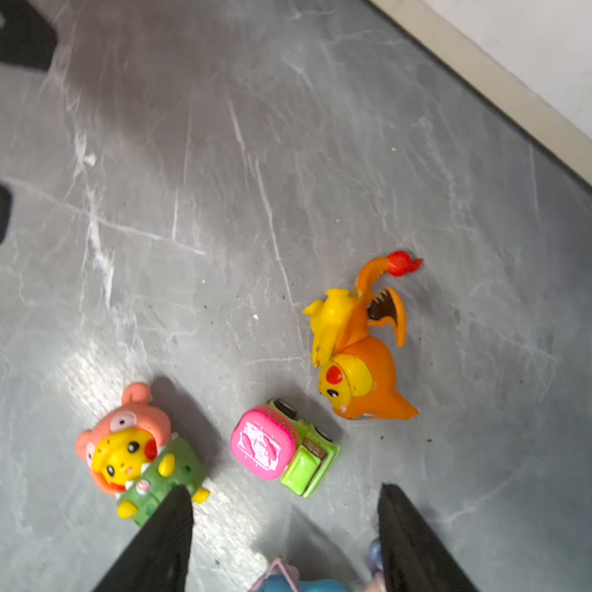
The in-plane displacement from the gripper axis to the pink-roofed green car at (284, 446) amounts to 0.002 meters left and 0.043 meters down.
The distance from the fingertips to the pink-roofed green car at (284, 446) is 0.073 meters.
